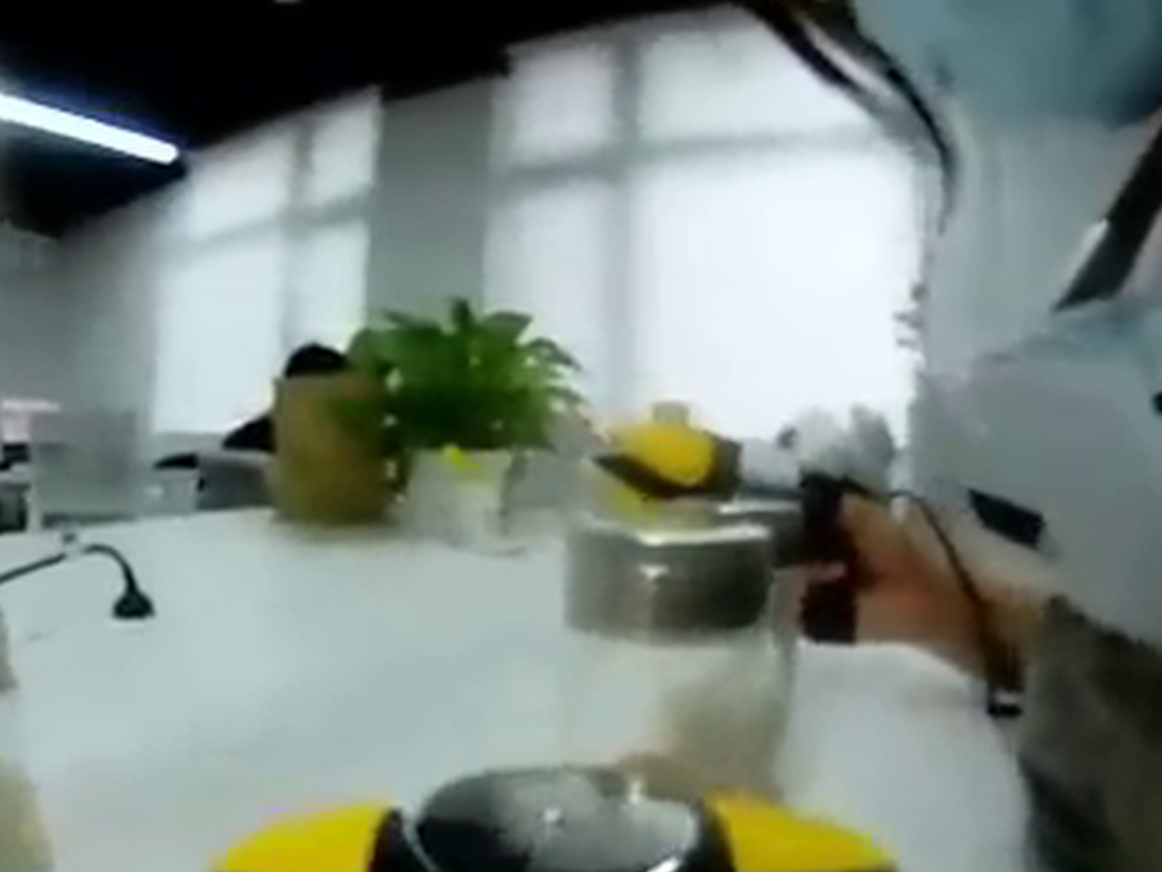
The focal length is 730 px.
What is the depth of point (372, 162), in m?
3.27
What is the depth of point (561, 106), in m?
2.82
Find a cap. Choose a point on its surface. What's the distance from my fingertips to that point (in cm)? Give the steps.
Where the fingertips would meet: at (536, 769), depth ≈ 12.4 cm
Cap: at (642, 583), depth ≈ 17.5 cm
Ahead = object depth - fingertip depth = 17.5 - 12.4 = 5.1 cm
Right of the fingertips ≈ 2.5 cm
Down from the fingertips ≈ -2.8 cm
Distance = sqrt(ahead^2 + right^2 + down^2) = sqrt(5.1^2 + 2.5^2 + (-2.8)^2) = 6.3 cm
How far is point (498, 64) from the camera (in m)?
2.91
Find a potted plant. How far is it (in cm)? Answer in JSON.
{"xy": [470, 390], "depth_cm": 108.2}
